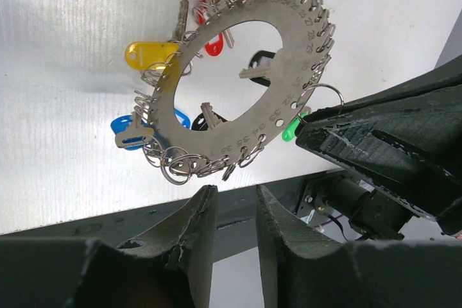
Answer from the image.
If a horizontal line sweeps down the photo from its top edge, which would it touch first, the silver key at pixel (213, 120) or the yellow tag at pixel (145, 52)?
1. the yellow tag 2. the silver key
1
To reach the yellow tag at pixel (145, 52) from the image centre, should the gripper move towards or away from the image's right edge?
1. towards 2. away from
2
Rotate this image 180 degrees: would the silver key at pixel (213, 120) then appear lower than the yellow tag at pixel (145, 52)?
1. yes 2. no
2
